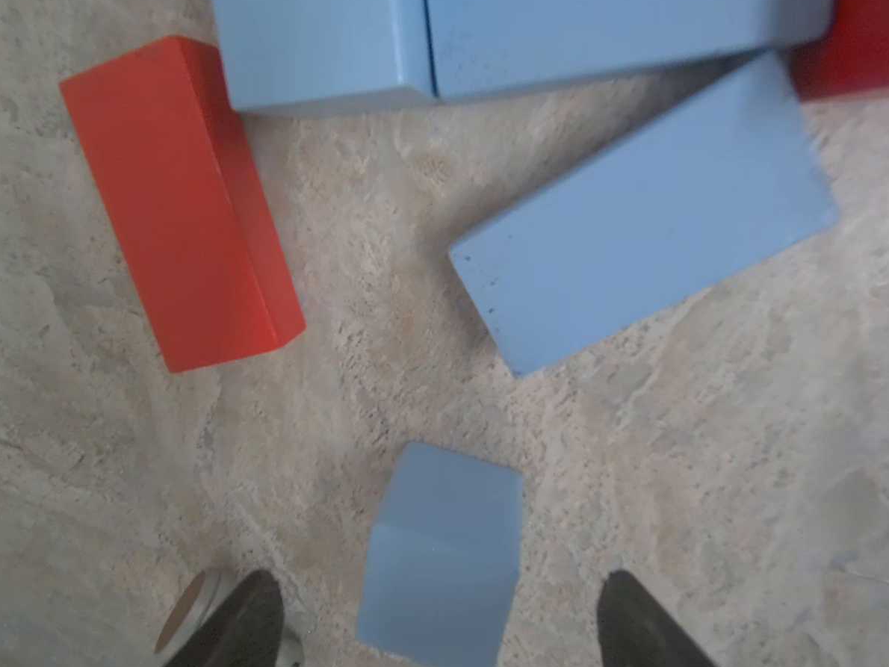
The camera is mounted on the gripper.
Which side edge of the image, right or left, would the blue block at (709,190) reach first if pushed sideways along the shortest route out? right
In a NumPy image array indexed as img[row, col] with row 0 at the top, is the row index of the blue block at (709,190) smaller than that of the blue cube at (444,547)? yes
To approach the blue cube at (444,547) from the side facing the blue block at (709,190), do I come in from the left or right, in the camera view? right
